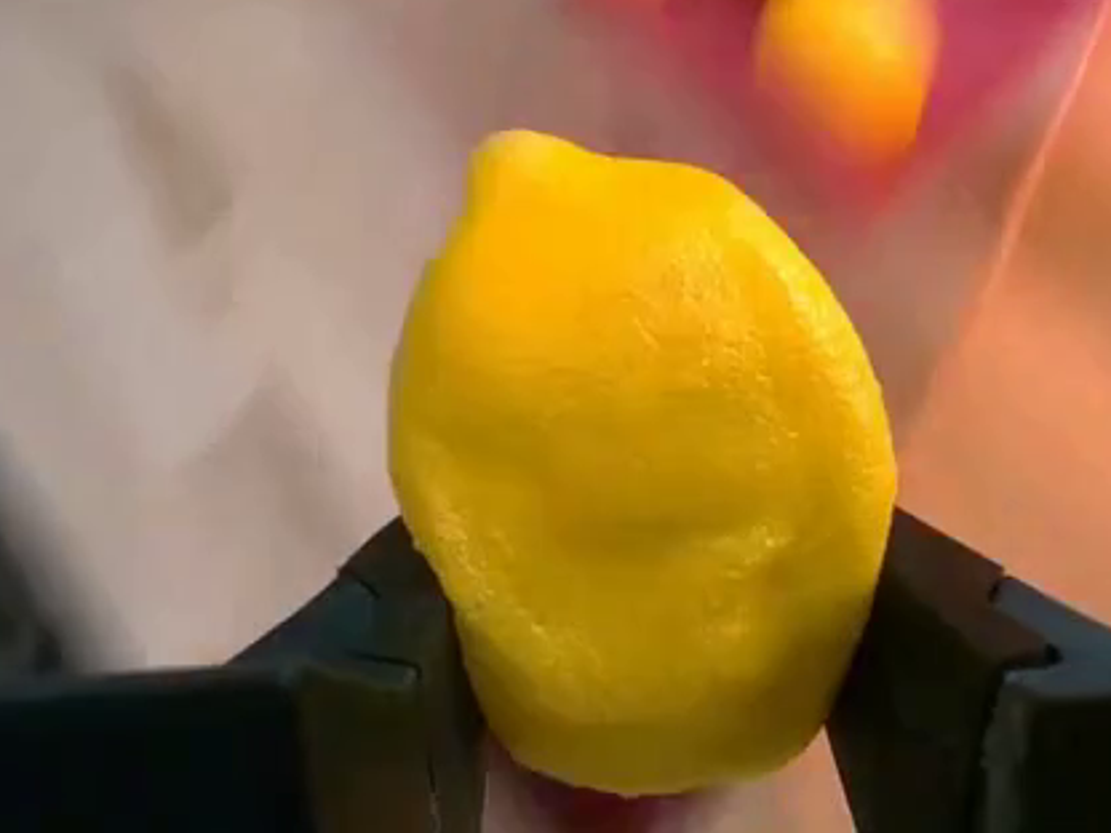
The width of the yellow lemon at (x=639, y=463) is 4.7 centimeters.
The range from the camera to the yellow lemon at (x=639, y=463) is 7.7 centimeters.
